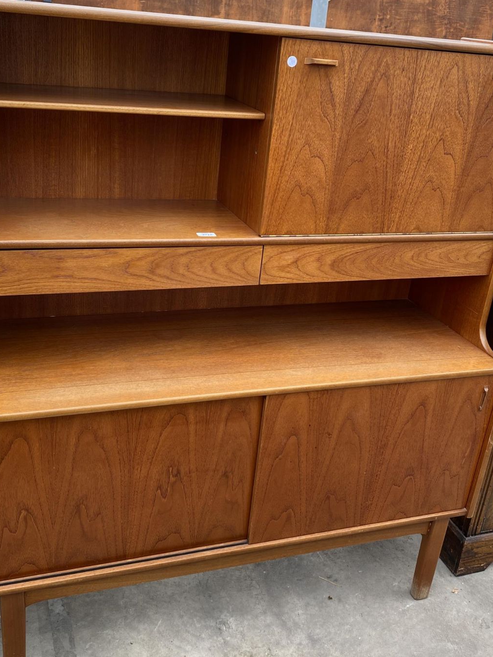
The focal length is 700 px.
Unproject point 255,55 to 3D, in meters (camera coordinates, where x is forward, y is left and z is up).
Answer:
(1.71, -0.02, 0.66)

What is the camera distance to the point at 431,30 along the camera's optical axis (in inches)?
342

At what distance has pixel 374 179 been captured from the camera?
5.72 ft

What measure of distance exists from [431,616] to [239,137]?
1547mm

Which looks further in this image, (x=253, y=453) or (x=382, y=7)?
(x=382, y=7)

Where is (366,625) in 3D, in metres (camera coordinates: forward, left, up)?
(2.09, -0.36, -0.90)

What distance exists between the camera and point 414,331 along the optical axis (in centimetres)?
213

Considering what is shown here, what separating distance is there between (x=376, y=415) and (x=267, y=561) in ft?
2.16

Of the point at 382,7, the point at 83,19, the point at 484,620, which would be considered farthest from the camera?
the point at 382,7

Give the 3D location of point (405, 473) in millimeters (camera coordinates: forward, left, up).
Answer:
(1985, -451, -412)

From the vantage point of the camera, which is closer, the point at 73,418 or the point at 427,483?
the point at 73,418

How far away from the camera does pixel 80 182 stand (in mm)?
1866

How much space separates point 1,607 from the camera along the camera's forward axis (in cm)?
167

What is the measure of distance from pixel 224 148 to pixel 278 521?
3.40 ft

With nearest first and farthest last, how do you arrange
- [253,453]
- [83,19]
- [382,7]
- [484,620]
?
[83,19] < [253,453] < [484,620] < [382,7]

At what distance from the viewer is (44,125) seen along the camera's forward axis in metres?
1.78

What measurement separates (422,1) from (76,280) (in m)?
8.24

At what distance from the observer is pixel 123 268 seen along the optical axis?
1597mm

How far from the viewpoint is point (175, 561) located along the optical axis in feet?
5.91

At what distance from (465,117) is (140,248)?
0.87 meters

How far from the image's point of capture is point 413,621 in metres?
2.13

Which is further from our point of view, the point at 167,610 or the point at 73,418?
the point at 167,610

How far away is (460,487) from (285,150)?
115 centimetres
